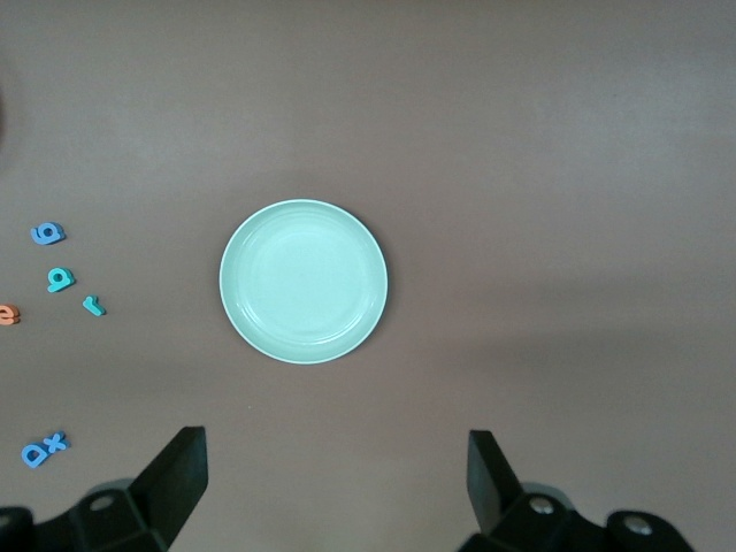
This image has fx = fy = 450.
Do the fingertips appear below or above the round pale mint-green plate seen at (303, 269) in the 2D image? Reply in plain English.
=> The fingertips appear below the round pale mint-green plate seen at (303, 269) in the 2D image.
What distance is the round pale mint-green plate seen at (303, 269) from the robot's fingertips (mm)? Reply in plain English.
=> Estimated at 391 millimetres.
